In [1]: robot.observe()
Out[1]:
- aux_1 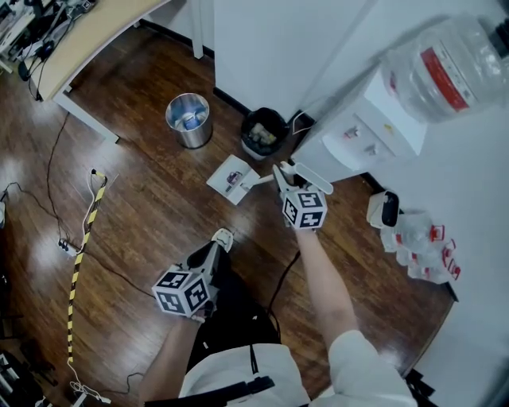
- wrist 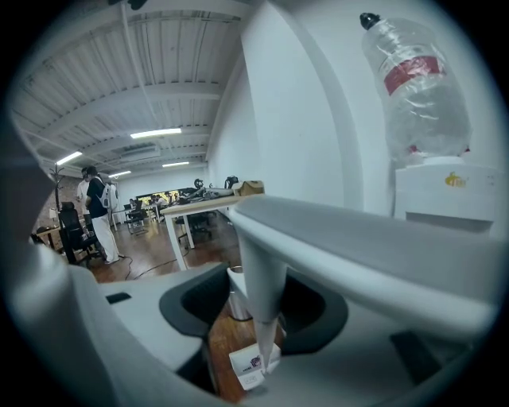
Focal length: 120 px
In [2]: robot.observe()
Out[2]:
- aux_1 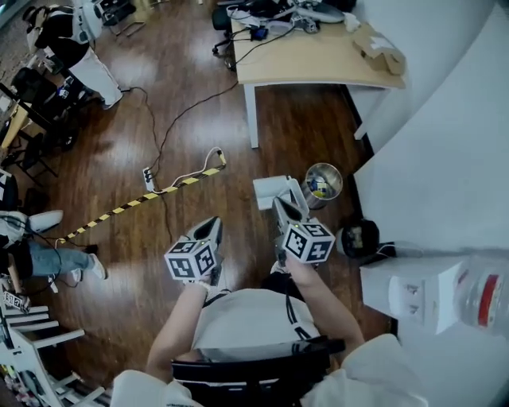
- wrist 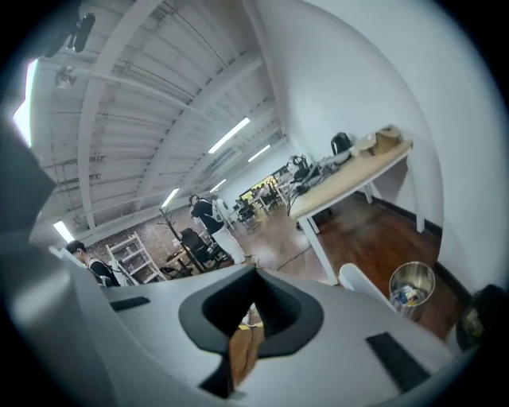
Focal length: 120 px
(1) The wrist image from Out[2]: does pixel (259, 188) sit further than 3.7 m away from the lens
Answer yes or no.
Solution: Yes.
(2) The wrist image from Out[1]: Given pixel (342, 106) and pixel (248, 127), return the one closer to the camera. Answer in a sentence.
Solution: I'd say pixel (342, 106).
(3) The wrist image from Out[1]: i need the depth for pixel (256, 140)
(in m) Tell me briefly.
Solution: Roughly 1.25 m from the viewpoint.
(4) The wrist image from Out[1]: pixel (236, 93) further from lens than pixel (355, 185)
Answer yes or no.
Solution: Yes.
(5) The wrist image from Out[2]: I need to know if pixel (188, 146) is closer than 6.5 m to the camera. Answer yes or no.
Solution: Yes.
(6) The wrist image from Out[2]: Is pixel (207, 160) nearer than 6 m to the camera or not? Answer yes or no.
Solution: Yes.
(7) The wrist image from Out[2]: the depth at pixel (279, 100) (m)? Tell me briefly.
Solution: Maybe 2.33 m.
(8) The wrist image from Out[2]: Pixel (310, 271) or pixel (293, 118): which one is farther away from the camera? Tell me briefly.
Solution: Pixel (293, 118).
